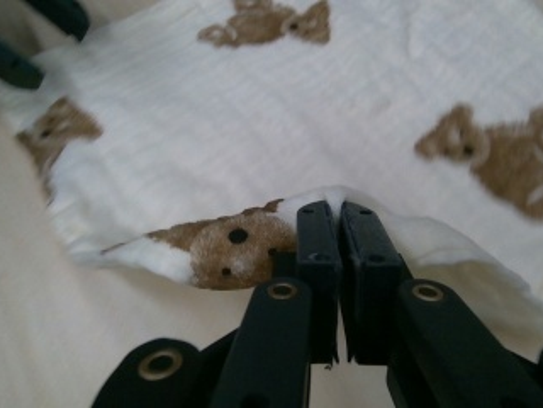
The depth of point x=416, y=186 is 162 millimetres.
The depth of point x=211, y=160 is 184 millimetres.
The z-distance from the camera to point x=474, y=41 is 200 millimetres.
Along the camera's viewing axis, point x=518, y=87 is 181 millimetres out.
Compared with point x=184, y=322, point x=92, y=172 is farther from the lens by 41 millimetres.
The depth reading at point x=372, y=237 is 83 millimetres.
